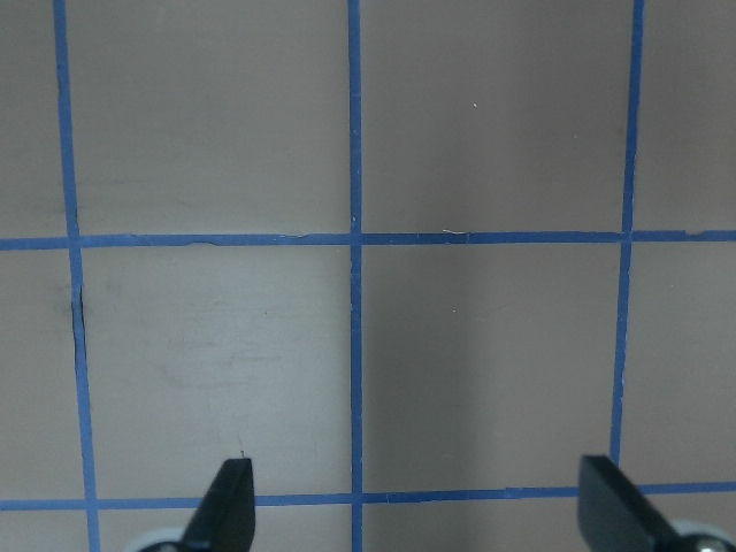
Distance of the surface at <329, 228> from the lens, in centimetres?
46.3
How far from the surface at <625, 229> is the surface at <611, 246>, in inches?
0.8
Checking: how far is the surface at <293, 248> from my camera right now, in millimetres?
464
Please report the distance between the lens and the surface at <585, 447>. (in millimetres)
495
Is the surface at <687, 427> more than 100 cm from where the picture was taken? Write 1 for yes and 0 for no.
0
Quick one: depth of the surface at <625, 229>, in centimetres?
47.4
